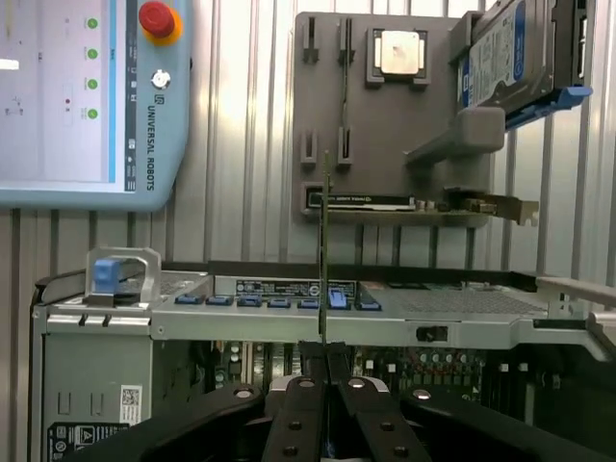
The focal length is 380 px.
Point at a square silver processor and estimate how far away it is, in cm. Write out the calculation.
Position in the image: (400, 47)
Endpoints: (399, 74), (402, 31)
Size in pixels = sqrt((402 - 399)^2 + (74 - 31)^2) = 43 px
Physical size: about 4.4 cm
Depth = focal length * physical size / size in pixels = 380 * 4.4 / 43 = 38.9 cm
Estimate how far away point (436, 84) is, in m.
0.391
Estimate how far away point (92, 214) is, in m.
0.390
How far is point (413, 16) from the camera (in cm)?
39.1
